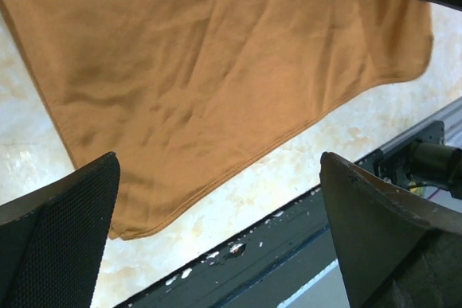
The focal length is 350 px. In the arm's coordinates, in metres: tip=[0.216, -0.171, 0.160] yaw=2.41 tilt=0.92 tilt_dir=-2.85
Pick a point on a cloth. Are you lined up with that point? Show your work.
Cloth: at (201, 33)
Where the gripper would land, going straight down: (112, 122)
Offset right in the image ≈ 0.081 m
Offset up in the image ≈ 0.074 m
Image right, in the arm's axes = (cos(yaw), sin(yaw)) = (cos(2.41), sin(2.41)) = (-0.744, 0.668)
Image up, in the arm's axes = (-sin(yaw), cos(yaw)) = (-0.668, -0.744)
Move = offset right × image right + offset up × image up = 0.081 × (-0.744, 0.668) + 0.074 × (-0.668, -0.744) = (-0.110, -0.001) m
Goal = tip + move = (0.216, -0.171) + (-0.110, -0.001) = (0.106, -0.172) m
Distance to move = √((-0.110)² + (-0.001)²) = 0.110 m
Lined up (within 0.02 m)? 0.110 ≥ 0.02, so no
